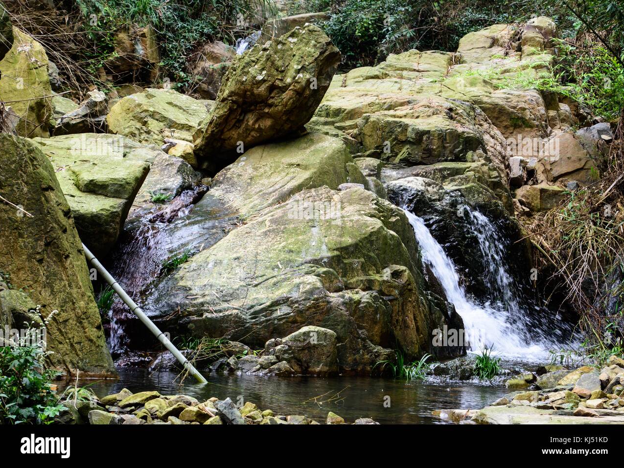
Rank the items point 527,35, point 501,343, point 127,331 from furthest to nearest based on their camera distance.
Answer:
point 527,35, point 501,343, point 127,331

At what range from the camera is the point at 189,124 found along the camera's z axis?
38.9 feet

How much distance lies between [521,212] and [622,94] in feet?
8.80

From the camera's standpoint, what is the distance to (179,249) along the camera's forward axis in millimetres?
7479

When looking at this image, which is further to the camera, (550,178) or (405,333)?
(550,178)

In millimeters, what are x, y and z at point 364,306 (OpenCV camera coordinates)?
(562, 780, 6561)

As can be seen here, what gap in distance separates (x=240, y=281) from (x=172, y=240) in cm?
138

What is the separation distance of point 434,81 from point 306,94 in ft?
20.6

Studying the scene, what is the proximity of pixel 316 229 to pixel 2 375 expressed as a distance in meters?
4.54

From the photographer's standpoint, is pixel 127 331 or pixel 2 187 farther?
pixel 127 331

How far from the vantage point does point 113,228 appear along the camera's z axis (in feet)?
23.4

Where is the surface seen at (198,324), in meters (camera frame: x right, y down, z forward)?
(-1.19, 0.95, 6.43)

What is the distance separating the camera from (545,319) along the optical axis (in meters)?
9.49

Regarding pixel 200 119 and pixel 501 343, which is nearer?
pixel 501 343

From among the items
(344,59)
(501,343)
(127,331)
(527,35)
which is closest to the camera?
(127,331)

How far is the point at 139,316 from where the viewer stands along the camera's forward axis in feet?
18.8

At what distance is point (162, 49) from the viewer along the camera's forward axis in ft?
53.5

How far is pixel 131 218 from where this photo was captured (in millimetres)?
8149

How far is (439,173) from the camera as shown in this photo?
10.8 metres

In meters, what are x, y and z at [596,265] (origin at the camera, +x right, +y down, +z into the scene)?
(3.97, 0.43, 8.51)

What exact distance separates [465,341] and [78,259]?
5.00 m

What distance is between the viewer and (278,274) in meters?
6.77

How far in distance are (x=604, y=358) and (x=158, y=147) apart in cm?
721
